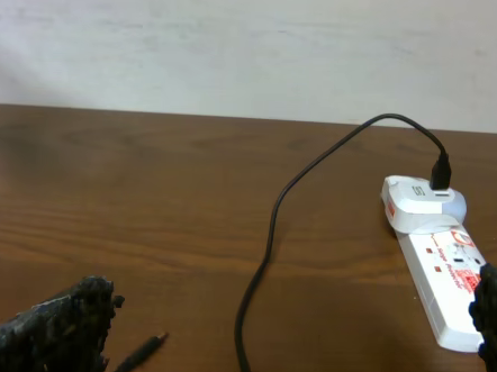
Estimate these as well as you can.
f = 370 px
[request] Right or left: which way to slide the gripper toward the white adapter located at 425,211?
[reply] right
[request] how far till the fingertips are even with the white adapter located at 425,211
(Unit: centimetres) Digits only.
[reply] 22.5
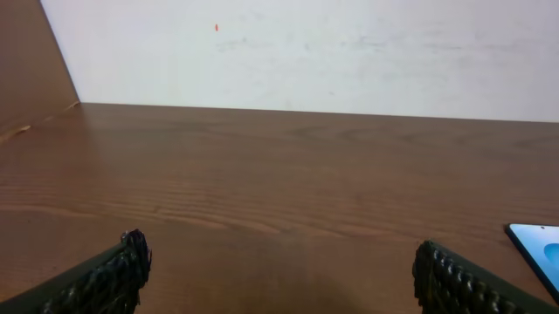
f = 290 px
[request] Right or left: which way to slide the gripper toward the phone located at 534,238?
[reply] right
[request] how far till the fingertips are even with the phone located at 534,238
(Unit: centimetres) Digits only.
[reply] 16.5
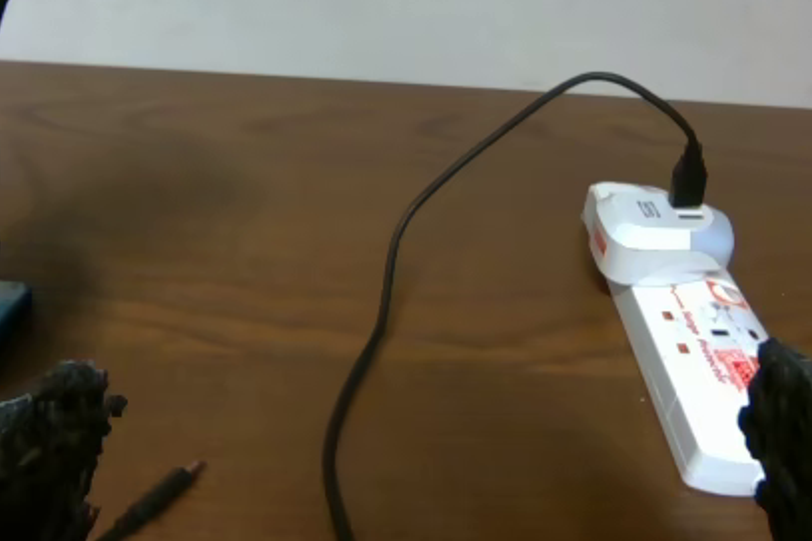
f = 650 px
[request] Right or left: which way to slide the gripper toward the white adapter located at 661,246?
[reply] right
[request] how far till the fingertips are even with the white adapter located at 661,246
(Unit: centimetres) Digits only.
[reply] 22.5
